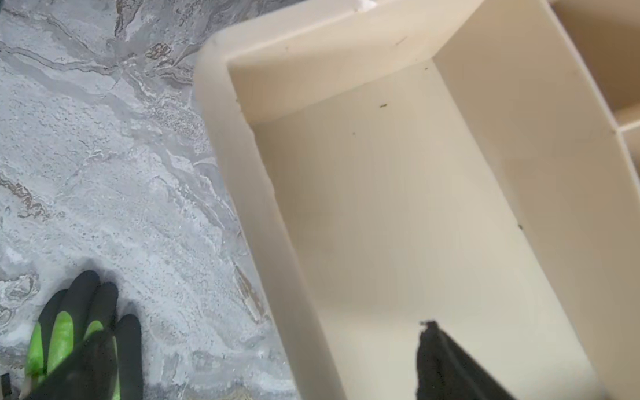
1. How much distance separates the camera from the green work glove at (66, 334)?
Close to 0.304 metres.
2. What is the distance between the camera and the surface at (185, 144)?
Maybe 0.357 metres.
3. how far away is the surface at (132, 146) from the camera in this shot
Maybe 0.347 metres.
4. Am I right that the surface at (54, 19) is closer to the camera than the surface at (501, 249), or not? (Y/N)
N
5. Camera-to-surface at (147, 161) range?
Roughly 0.349 metres.
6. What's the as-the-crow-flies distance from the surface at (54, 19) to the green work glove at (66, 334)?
The distance is about 0.282 metres.
